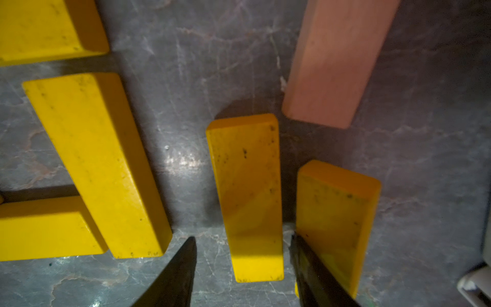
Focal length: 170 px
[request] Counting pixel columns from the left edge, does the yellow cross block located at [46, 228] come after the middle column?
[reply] No
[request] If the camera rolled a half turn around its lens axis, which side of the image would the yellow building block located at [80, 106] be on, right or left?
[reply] Right
